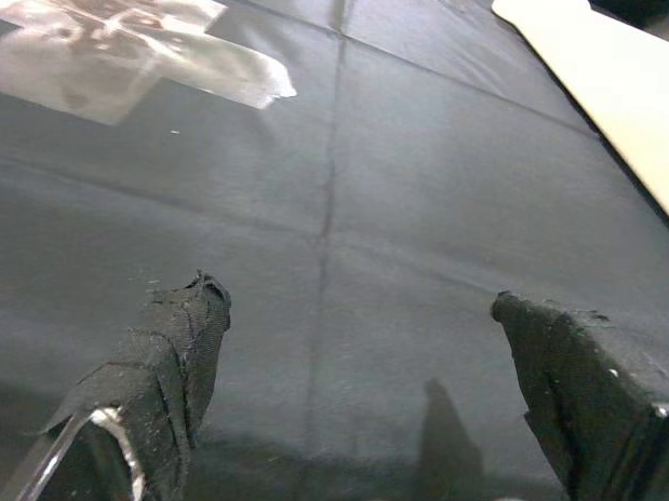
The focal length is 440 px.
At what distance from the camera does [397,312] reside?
171mm

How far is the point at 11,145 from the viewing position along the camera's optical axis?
159mm

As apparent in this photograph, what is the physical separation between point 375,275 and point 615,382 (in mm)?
117

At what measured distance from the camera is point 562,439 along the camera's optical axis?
0.255 ft

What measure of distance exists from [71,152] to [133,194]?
0.030m

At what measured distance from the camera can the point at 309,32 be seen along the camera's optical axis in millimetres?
302

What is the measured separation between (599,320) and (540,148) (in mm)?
267

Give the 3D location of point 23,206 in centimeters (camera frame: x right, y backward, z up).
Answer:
(-10.3, -14.5, 1.4)

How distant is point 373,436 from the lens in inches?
5.40

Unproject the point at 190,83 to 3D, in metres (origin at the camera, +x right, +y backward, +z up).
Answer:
(-0.072, -0.221, 0.084)

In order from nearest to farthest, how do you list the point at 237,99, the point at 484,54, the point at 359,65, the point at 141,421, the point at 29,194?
1. the point at 141,421
2. the point at 29,194
3. the point at 237,99
4. the point at 359,65
5. the point at 484,54

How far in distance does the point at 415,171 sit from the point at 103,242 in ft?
0.510

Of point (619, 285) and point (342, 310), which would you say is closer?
point (342, 310)

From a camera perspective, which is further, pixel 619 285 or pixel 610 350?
pixel 619 285

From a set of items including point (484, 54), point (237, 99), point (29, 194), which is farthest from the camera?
point (484, 54)

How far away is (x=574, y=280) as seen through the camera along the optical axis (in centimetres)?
22.0

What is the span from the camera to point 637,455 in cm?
6.2

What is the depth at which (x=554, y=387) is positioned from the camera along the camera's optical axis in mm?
81

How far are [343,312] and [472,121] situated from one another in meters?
0.199

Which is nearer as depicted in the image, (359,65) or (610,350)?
(610,350)

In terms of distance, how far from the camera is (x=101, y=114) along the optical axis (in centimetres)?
18.5

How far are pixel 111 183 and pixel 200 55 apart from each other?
112mm

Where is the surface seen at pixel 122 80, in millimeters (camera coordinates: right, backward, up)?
(-99, -205, 79)
